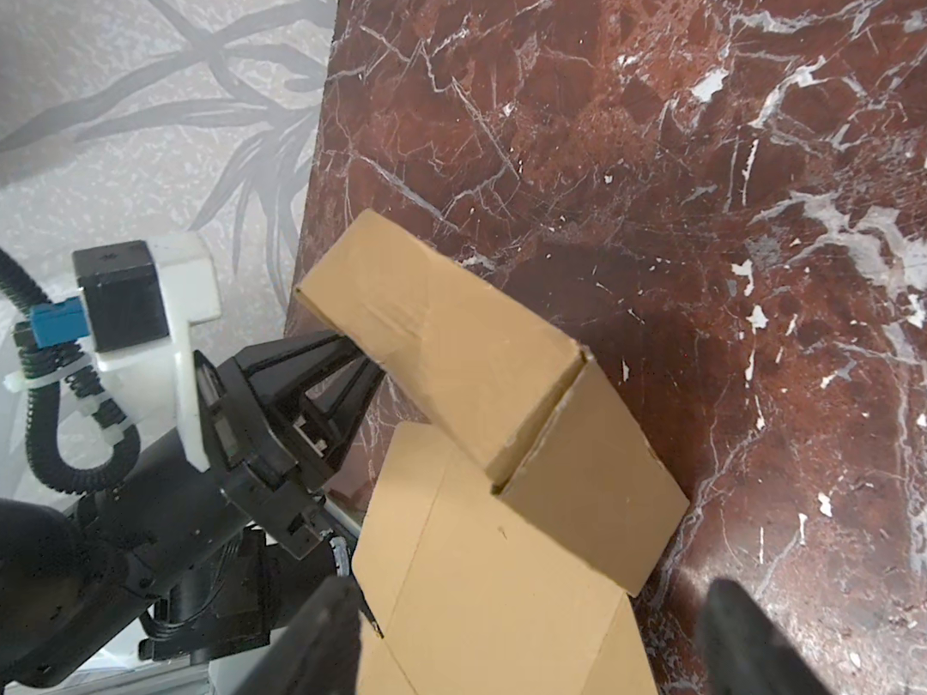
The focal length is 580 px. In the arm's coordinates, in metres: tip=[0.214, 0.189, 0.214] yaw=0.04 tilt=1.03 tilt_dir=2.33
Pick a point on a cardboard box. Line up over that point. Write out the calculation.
Cardboard box: at (494, 373)
Where the gripper would land: (910, 500)
Error right in the picture ~ -0.087 m
Error up in the picture ~ 0.044 m
Picture right, in the arm's axes = (cos(yaw), sin(yaw)) = (cos(0.04), sin(0.04)) = (0.999, 0.040)
Picture up, in the arm's axes = (-sin(yaw), cos(yaw)) = (-0.040, 0.999)
Move = error right * picture right + error up * picture up = -0.087 * (0.999, 0.040) + 0.044 * (-0.040, 0.999) = (-0.089, 0.040) m
Goal = tip + move = (0.214, 0.189) + (-0.089, 0.040) = (0.125, 0.229) m
Length of the move = sqrt((-0.089)**2 + 0.040**2) = 0.098 m
Lined up before moving (within 0.02 m)? 0.098 >= 0.02, so no
